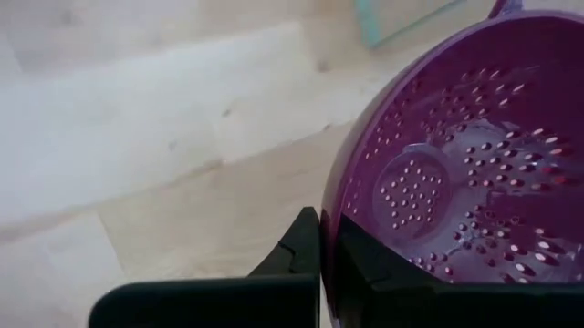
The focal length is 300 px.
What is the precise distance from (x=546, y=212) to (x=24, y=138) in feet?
0.984

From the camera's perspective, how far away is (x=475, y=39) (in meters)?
0.108

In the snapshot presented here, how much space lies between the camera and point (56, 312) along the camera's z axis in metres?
0.198

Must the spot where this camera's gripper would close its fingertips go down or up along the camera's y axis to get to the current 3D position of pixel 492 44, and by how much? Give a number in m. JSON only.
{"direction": "up", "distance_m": 0.065}

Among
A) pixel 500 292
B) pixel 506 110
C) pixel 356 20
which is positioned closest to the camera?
pixel 500 292

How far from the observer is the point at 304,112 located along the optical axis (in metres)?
0.249

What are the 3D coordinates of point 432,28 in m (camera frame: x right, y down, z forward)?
(0.136, -0.136, 0.288)

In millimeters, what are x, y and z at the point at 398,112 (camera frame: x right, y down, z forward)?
(44, -23, 125)

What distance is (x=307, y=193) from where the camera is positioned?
253 millimetres

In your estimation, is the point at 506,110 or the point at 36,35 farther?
the point at 36,35

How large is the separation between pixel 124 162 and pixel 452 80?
0.677ft

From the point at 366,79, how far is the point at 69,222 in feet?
0.840

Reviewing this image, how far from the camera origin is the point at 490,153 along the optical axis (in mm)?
143

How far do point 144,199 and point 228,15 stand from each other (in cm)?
15.2

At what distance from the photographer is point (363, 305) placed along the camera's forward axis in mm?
63

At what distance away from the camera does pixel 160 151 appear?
0.703ft

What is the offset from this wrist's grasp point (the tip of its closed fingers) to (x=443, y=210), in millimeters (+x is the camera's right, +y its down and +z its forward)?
(65, 3, 38)

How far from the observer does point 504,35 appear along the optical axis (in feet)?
0.350

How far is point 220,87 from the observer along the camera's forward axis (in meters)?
0.226

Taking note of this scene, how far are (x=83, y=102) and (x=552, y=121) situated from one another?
0.879 feet

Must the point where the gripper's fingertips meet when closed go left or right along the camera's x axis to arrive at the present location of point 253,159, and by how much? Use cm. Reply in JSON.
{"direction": "left", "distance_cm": 4.3}

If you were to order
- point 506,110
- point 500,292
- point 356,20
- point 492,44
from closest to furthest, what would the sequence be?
1. point 500,292
2. point 492,44
3. point 506,110
4. point 356,20

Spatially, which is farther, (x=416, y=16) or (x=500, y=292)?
(x=416, y=16)

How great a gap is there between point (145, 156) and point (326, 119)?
145 mm

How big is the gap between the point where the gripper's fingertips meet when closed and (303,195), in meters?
0.143

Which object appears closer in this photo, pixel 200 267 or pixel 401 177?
pixel 401 177

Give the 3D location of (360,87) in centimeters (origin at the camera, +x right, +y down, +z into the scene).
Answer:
(6.0, -7.1, 26.5)
